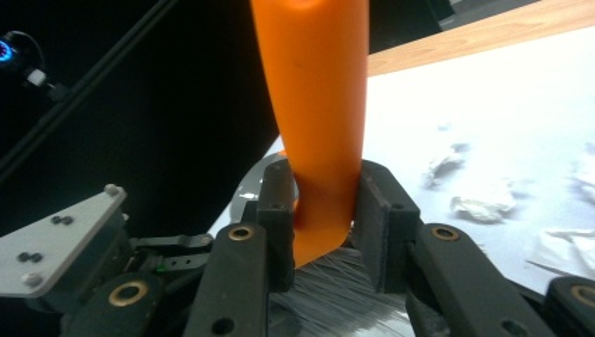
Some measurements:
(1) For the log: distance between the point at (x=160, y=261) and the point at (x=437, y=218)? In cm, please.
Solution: 20.5 cm
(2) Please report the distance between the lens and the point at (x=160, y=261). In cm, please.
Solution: 19.0 cm
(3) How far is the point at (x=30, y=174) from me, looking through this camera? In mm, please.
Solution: 586 mm
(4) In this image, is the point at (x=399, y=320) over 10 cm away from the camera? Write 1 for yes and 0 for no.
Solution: 1
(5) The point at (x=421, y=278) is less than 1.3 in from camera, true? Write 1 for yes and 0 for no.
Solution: 0
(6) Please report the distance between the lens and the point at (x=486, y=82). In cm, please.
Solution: 29.3 cm
